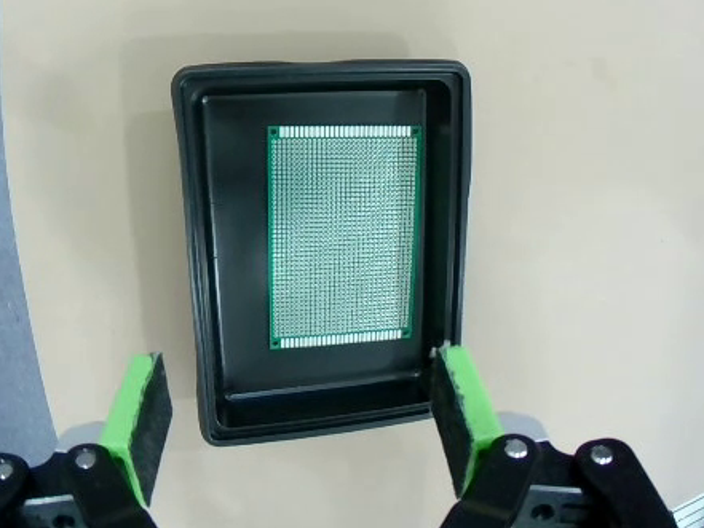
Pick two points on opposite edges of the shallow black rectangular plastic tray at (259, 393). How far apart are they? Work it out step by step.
Actual size ≈ 13.4 cm
Opposite edges: (189, 257), (466, 234)
Size in pixels = √((466 - 189)² + (257 - 234)²) = 278 px
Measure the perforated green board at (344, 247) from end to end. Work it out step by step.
Actual size ≈ 11.8 cm
Opposite edges: (344, 126), (344, 343)
Size in pixels = 343 - 126 = 217 px
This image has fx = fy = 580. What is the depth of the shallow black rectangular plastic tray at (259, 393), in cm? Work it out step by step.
Depth = focal length × actual size / size in pixels = 580 × 13.4 / 278 = 28.0 cm
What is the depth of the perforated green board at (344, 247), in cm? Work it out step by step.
Depth = focal length × actual size / size in pixels = 580 × 11.8 / 217 = 31.5 cm
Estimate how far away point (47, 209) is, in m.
0.273
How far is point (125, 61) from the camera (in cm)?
26.5
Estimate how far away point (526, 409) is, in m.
0.349
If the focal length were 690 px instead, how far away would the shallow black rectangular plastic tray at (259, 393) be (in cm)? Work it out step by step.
Depth = focal length × actual size / size in pixels = 690 × 13.4 / 278 = 33.3 cm
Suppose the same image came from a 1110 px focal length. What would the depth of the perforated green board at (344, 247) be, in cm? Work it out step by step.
Depth = focal length × actual size / size in pixels = 1110 × 11.8 / 217 = 60.4 cm
